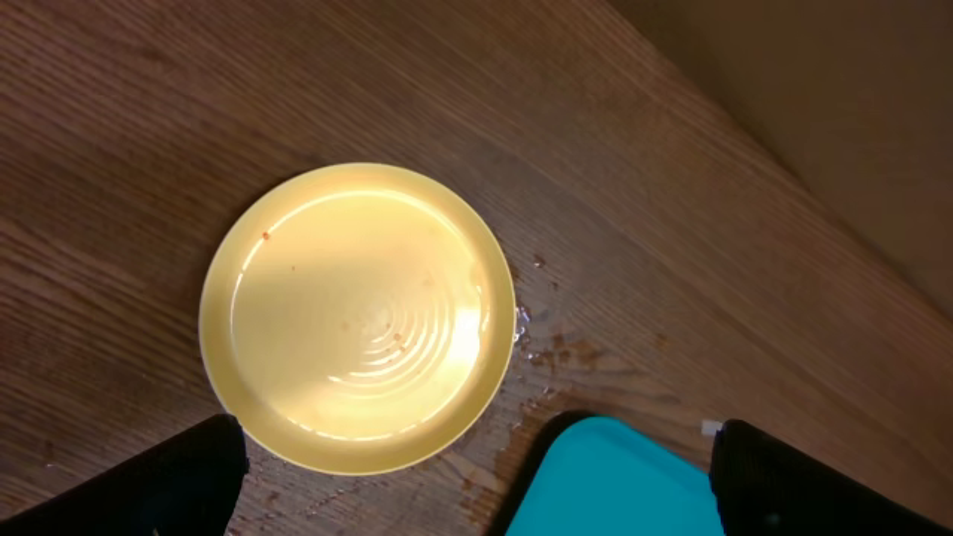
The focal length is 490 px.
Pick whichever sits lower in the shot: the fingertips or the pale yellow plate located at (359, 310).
the fingertips
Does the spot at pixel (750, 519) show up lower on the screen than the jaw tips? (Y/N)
Y
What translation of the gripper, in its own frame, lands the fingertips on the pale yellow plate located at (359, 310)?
7.6 cm left, 8.7 cm down, 19.4 cm forward
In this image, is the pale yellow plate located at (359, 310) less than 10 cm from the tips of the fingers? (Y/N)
N
